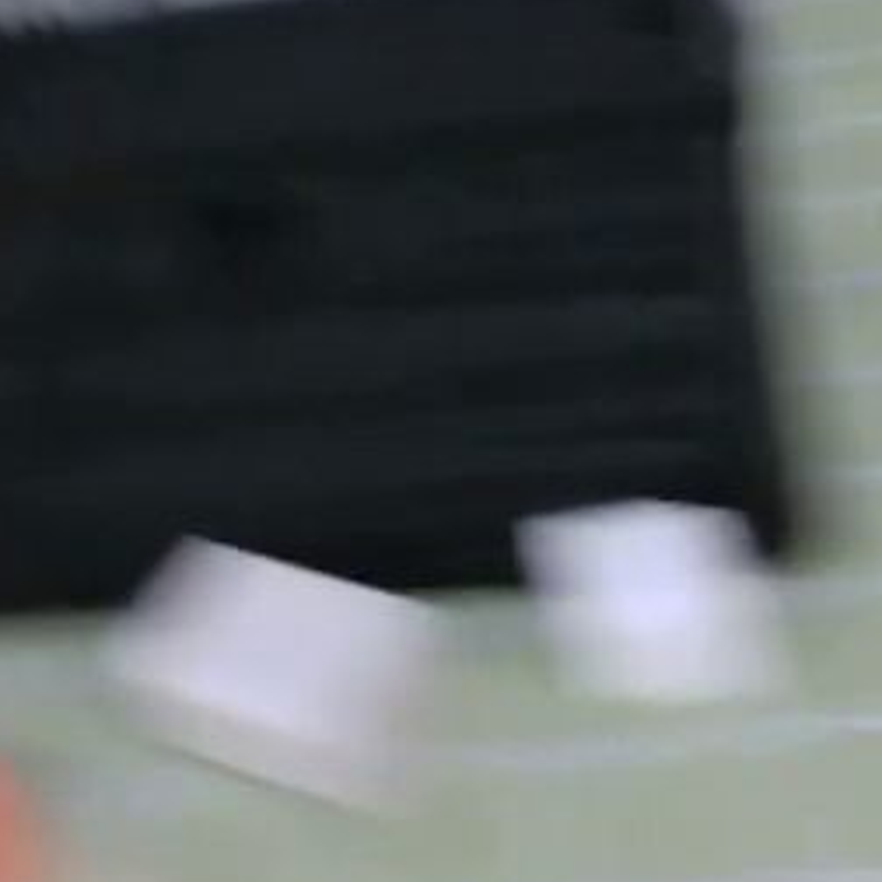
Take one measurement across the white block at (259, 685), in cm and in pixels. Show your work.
True size ≈ 5.0 cm
Edges: (236, 767), (294, 569)
Size in the image = √((294 − 236)² + (767 − 569)²) = 206 px
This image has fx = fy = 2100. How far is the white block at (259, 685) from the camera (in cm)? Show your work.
Distance = focal length × true size ÷ size in the image = 2100 × 5.0 ÷ 206 = 51.0 cm
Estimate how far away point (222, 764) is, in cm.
49.9
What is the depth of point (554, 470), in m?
0.529
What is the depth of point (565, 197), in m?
0.620
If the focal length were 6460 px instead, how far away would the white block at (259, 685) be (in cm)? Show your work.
Distance = focal length × true size ÷ size in the image = 6460 × 5.0 ÷ 206 = 156.8 cm
